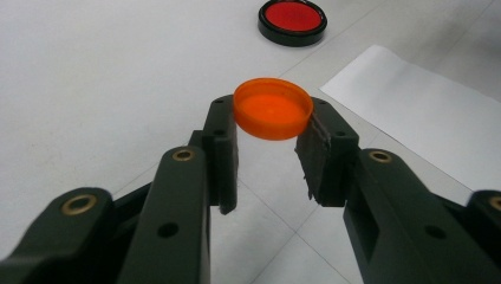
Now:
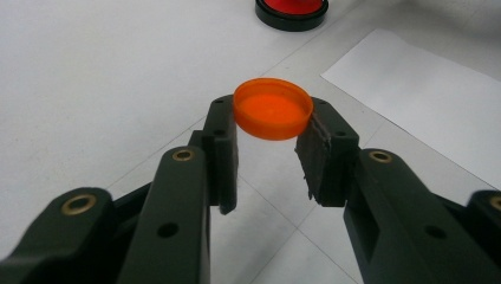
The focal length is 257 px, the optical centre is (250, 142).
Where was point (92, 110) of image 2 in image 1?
[104, 118]
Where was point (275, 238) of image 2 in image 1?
[275, 241]
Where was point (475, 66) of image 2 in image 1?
[466, 82]
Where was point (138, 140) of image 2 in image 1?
[147, 147]
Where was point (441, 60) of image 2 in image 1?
[434, 76]
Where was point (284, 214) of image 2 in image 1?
[283, 219]
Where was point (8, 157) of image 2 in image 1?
[25, 162]
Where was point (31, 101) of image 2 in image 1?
[46, 109]
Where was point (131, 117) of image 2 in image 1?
[140, 126]
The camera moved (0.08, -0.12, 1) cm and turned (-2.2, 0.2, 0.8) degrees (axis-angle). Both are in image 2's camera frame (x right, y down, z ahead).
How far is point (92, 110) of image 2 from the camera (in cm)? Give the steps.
In image 1: (104, 118)
Lens distortion: small
With the camera's turn undone = (104, 118) rotated by (2.2, -0.2, -0.8) degrees = (102, 110)
Shift in x = 102 − 92 = 10 px
Pixels from centre = 102 − 250 = -148 px
Depth = (focal length × move right − pixels from centre × move ahead) ÷ shift = (257 × 0.08 − (-148) × 1) ÷ 10 = (20.56 − (-148)) ÷ 10 = 168.56 ÷ 10 = 16.9 cm
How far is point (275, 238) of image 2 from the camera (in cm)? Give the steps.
In image 1: (275, 241)
Lens distortion: small
With the camera's turn undone = (275, 241) rotated by (2.2, -0.2, -0.8) degrees = (275, 229)
Shift in y = 229 − 238 = -9 px, too small to triangulate
Depth by eye ≈ 13.6 cm
